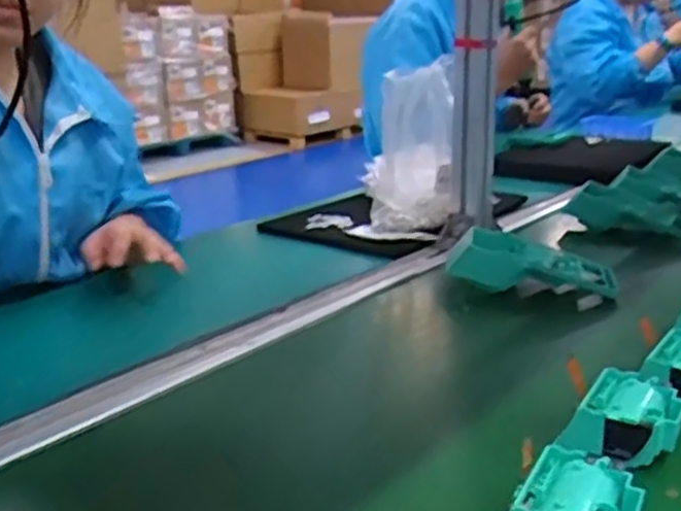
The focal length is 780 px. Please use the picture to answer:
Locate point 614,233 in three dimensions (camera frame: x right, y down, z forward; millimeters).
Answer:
(393, -32, 1109)

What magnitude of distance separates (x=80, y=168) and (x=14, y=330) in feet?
0.675

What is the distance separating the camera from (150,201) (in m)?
1.051

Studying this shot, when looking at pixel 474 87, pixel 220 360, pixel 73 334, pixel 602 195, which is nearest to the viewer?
pixel 220 360

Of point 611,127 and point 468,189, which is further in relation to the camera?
point 611,127

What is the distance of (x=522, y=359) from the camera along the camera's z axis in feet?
2.834

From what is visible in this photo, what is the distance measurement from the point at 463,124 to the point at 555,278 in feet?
0.902

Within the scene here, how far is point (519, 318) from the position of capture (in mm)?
871

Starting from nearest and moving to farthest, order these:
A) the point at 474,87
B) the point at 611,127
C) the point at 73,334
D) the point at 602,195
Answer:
the point at 73,334
the point at 474,87
the point at 602,195
the point at 611,127

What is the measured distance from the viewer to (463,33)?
1.016 m

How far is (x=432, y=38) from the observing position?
1586 millimetres

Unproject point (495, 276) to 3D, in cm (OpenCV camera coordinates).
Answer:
(17.3, 2.4, 87.2)

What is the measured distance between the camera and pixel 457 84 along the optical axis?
3.361 feet

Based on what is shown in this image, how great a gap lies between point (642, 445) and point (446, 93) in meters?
0.616

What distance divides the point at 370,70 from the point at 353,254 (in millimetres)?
805

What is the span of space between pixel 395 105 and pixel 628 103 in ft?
6.561

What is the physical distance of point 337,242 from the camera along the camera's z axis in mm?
1078

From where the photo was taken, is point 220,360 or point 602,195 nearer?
point 220,360

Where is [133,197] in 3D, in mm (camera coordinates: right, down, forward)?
(-268, -76, 1027)

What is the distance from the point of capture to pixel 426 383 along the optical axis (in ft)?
2.892

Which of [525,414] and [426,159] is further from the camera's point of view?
[426,159]

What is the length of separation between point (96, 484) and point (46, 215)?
0.977 ft

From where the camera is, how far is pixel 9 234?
849 millimetres
